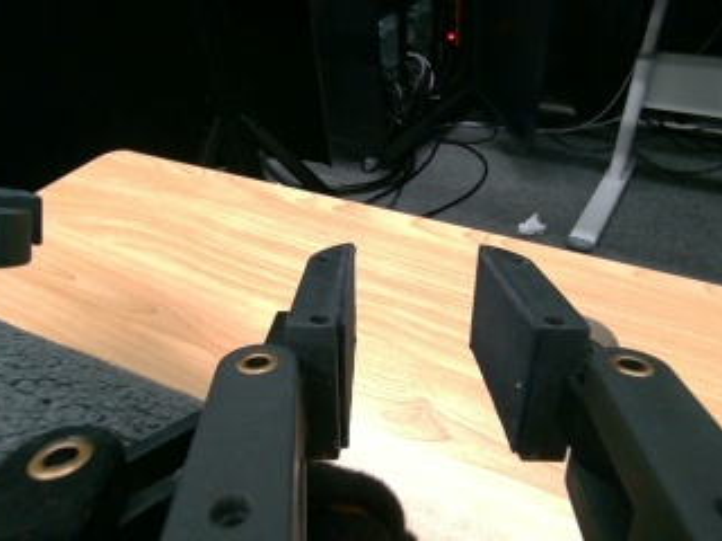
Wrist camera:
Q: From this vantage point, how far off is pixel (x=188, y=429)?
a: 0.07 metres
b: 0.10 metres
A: a
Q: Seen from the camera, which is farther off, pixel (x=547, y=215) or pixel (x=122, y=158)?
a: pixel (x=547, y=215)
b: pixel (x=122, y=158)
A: a
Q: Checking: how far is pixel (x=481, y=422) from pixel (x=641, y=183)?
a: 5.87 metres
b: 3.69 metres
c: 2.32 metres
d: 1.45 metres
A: d
